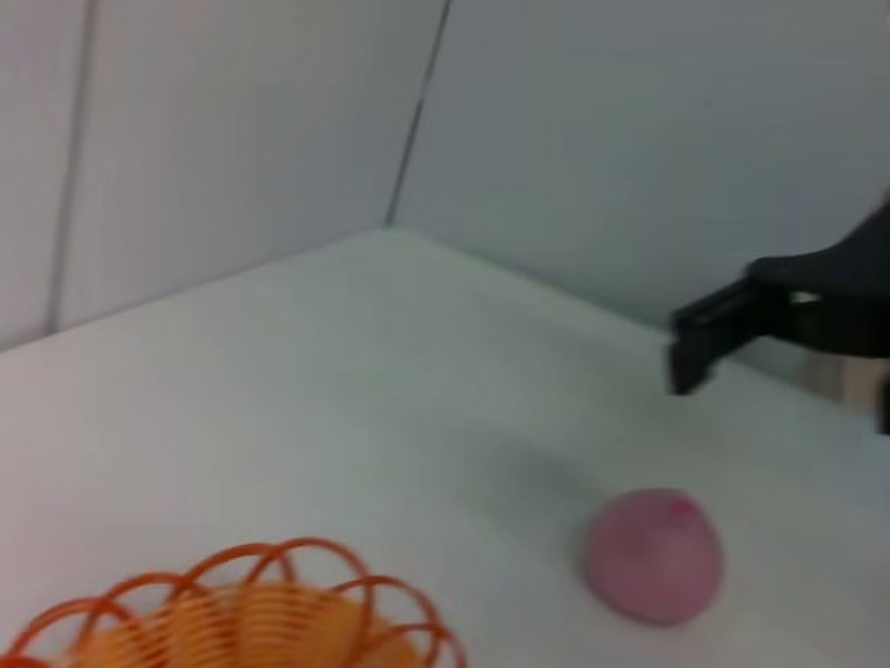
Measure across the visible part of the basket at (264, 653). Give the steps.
Real size ≈ 13.7 cm
Edge pixels: (19, 635), (452, 635)
Size in the image = 452 − 19 = 433 px
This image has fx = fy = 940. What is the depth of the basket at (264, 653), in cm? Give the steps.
Distance from the camera = focal length × real size / size in the image = 940 × 13.7 / 433 = 29.7 cm
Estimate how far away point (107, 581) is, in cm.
35.9
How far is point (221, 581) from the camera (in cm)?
37.6
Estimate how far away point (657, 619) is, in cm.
41.9
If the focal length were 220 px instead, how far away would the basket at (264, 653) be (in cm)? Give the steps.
Distance from the camera = focal length × real size / size in the image = 220 × 13.7 / 433 = 7.0 cm
